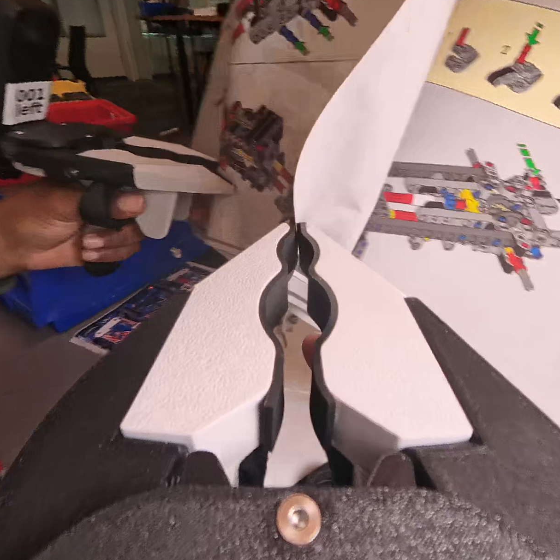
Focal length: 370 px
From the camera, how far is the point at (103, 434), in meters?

Somewhere near 0.067 meters.

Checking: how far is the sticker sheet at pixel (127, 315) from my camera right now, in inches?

19.6 inches or so.

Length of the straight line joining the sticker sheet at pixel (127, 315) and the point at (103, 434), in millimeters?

Straight line: 461 millimeters.

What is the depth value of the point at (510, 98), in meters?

0.162 meters.

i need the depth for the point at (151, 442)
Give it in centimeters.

The depth is 6.6 centimeters.

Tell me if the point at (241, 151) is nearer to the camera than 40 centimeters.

Yes.

